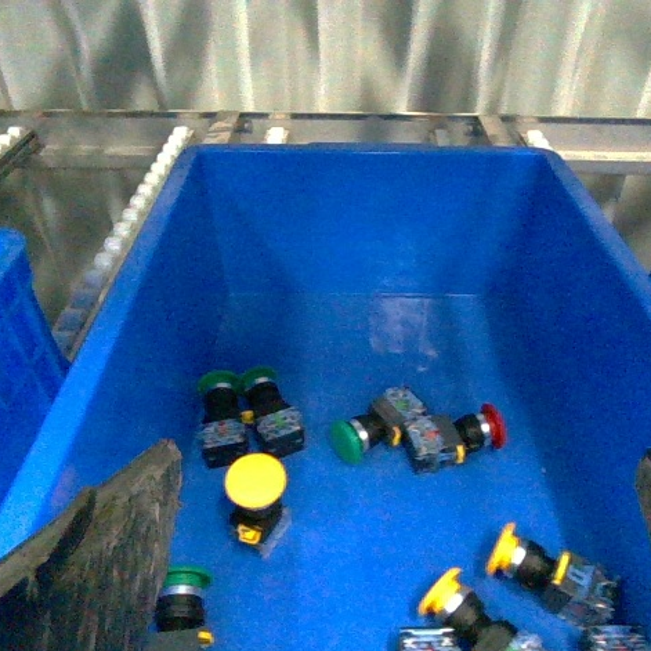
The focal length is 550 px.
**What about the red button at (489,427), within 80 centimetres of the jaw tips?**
yes

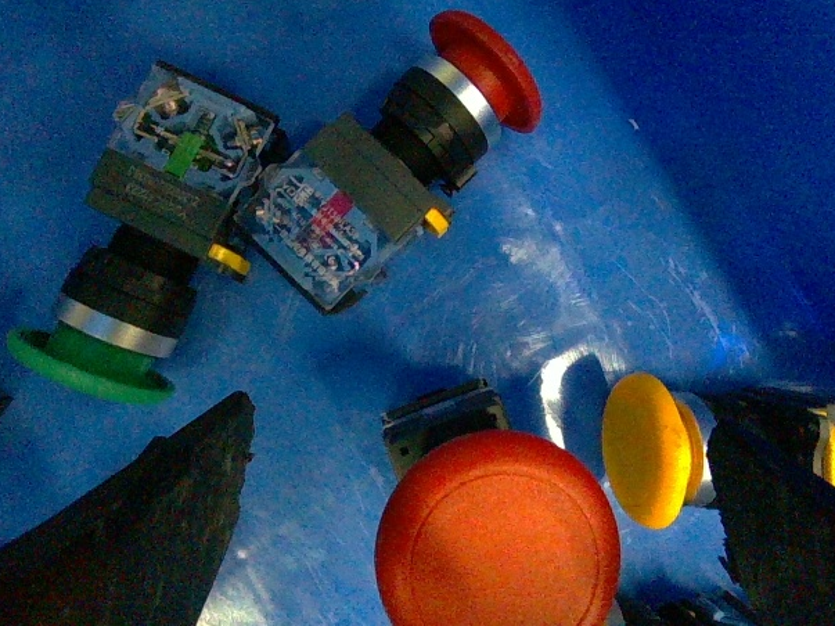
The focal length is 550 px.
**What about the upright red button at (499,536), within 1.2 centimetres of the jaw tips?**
no

